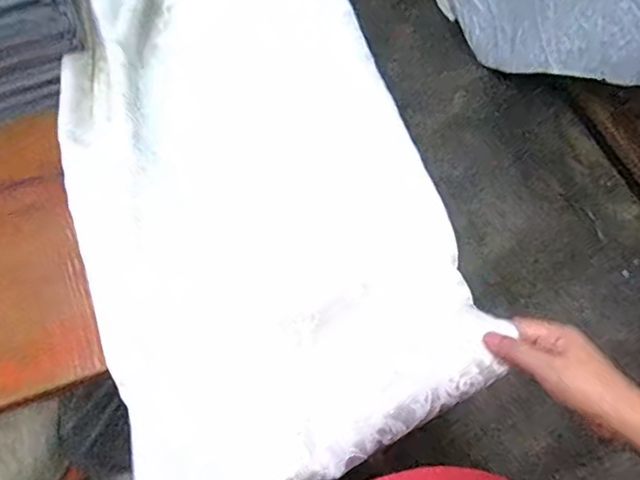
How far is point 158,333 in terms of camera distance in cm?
53.4

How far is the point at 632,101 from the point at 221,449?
173.3 centimetres

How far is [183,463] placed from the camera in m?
0.466

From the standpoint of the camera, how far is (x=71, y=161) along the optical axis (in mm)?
608

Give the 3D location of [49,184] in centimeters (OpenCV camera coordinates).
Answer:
(-34.0, -6.9, 63.5)

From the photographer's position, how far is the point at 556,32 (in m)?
1.666

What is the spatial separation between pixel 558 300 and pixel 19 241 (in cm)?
151.5

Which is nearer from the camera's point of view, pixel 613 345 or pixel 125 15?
pixel 125 15

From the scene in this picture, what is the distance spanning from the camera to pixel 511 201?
1.724 metres

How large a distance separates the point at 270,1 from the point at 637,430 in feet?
2.231

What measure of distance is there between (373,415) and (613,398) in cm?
20.1

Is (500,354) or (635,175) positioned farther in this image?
(635,175)

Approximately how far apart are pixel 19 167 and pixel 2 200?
49 mm

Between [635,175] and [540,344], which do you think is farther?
[635,175]

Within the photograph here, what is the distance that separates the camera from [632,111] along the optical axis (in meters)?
1.731

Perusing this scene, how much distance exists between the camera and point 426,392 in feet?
1.642

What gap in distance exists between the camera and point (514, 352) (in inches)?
18.49

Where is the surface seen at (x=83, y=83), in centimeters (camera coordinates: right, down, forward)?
(-30.0, -19.8, 64.5)

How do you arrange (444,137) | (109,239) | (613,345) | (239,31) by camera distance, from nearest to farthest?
(109,239) → (239,31) → (613,345) → (444,137)

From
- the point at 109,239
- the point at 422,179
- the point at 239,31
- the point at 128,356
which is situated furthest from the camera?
the point at 239,31

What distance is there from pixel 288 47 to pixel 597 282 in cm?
130.6

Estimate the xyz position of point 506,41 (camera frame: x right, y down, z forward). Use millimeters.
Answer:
(625, -672, 1862)

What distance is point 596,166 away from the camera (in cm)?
177.2
